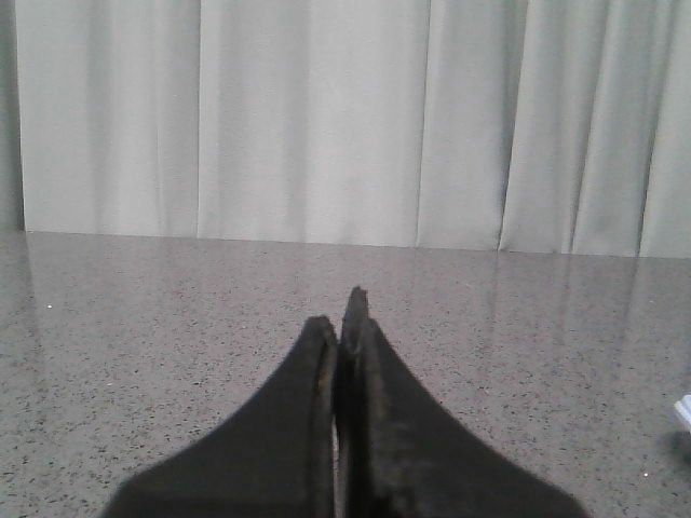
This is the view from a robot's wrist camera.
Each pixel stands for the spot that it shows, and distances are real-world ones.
Straight-line distance, the spot at pixel 190,315 to the spot at pixel 595,93: 586 millimeters.
Measured point to point, the spot at pixel 102,148 and the spot at pixel 573,159 are 657 millimeters apart.
The spot at pixel 218,469 lies at roughly 60 millimeters from the camera.
Relative to the camera, the spot at pixel 573,159 is deeper than the spot at pixel 316,355 by 633 millimeters.
